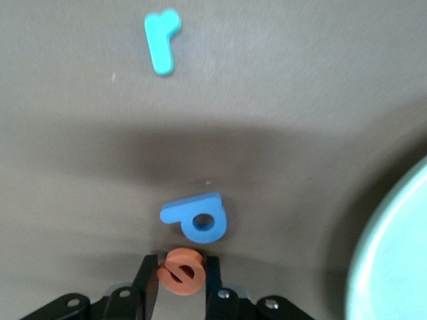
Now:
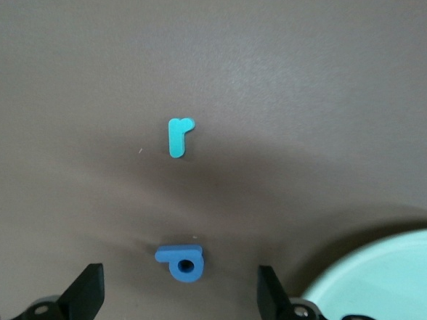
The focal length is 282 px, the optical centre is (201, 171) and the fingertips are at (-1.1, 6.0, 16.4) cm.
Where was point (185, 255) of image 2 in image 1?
[200, 208]
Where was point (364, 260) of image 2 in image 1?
out of view
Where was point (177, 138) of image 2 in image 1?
[161, 46]
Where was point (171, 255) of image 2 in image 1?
[182, 211]
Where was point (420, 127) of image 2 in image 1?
out of view
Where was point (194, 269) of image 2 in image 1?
[216, 224]
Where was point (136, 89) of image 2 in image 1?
out of view
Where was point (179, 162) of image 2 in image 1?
[169, 85]
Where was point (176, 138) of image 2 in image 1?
[159, 47]
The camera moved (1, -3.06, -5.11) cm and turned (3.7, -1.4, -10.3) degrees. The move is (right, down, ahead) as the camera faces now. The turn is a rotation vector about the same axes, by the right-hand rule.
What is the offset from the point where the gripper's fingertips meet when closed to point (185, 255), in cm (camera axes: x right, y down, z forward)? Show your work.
In image 1: (200, 208)
Lens distortion: small
Without the rotation = (200, 208) rotated by (-3.7, 1.4, 10.3) degrees = (199, 226)
Disparity in y = 226 - 255 = -29 px
Pixels from centre = 226 - 171 = 55 px
Depth = (focal length · move down - pixels from centre · move ahead) / disparity = (282 · (-3.06) - 55 · (-5.11)) / (-29) = (-862.92 - (-281.05)) / (-29) = -581.87 / (-29) = 20.1 cm
Right of the camera = (x - centre x) · depth / focal length = (185 - 201) · 20.1 / 282 = -1.1 cm
Down from the camera = (y - centre y) · depth / focal length = (255 - 171) · 20.1 / 282 = 6.0 cm
Offset = (right, down, depth) - fingertips = (-1.1, 6.0, 20.1) - (-1.1, 6.0, 16.4) = (0.0, 0.0, 3.7) cm
Would closing now pinch that exact spot? no
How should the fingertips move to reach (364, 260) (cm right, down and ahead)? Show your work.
In image 1: out of view, so can't triangulate
Depth ≈ 16.5 cm
Right of the camera ≈ 9.7 cm
Down from the camera ≈ 5.3 cm
Offset = (right, down, depth) - fingertips = (9.7, 5.3, 16.5) - (-1.1, 6.0, 16.4) = (10.8, -0.7, 0.1) cm
Would closing now pinch that exact spot? no
